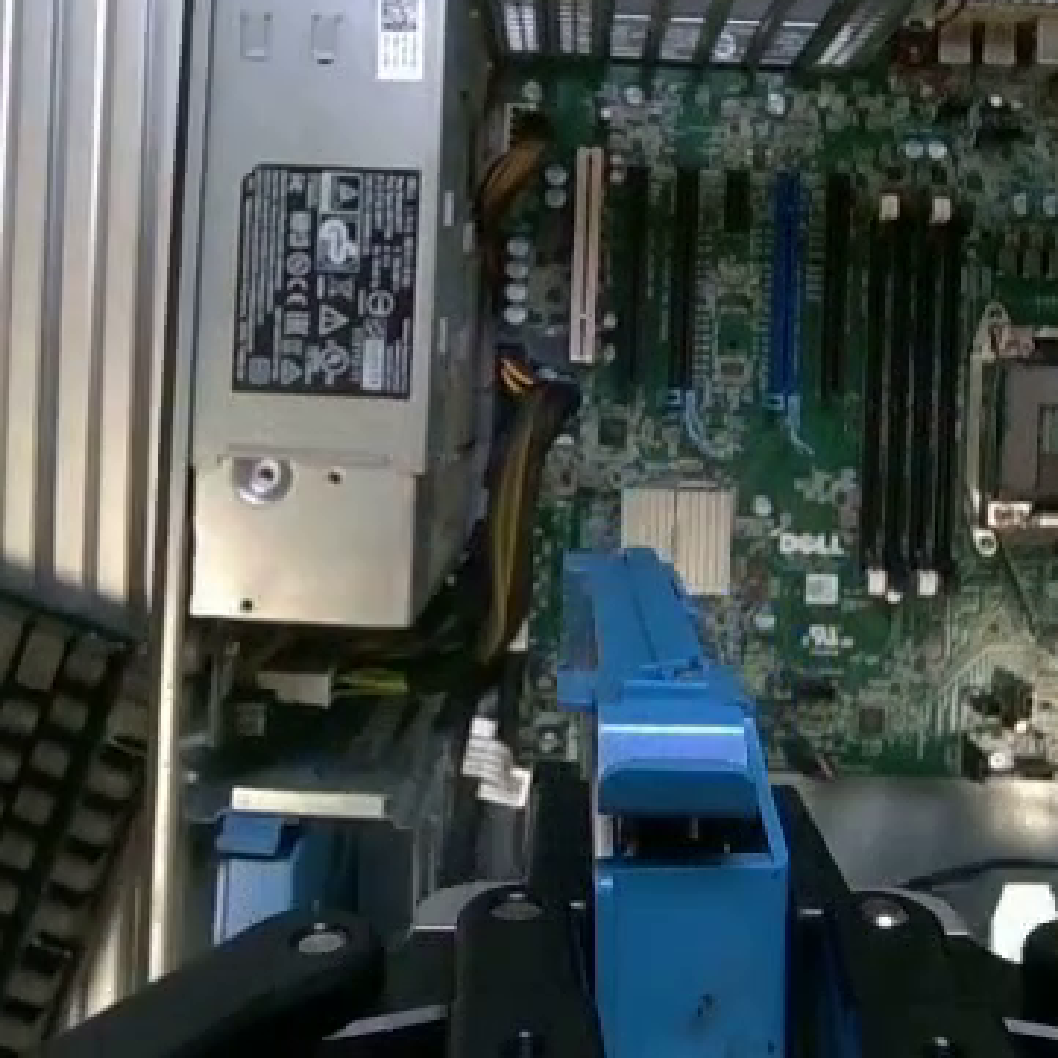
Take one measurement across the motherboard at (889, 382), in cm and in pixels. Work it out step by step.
Real size ≈ 29.4 cm
Endpoints: (881, 770), (896, 52)
Size in pixels = √((896 − 881)² + (770 − 52)²) = 718 px
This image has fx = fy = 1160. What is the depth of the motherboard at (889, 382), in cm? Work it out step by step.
Depth = focal length × real size ÷ size in pixels = 1160 × 29.4 ÷ 718 = 47.5 cm
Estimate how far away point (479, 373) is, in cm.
42.1
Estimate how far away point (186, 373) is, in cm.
32.2
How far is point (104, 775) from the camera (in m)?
0.46
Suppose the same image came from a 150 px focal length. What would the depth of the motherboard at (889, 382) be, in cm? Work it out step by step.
Depth = focal length × real size ÷ size in pixels = 150 × 29.4 ÷ 718 = 6.1 cm
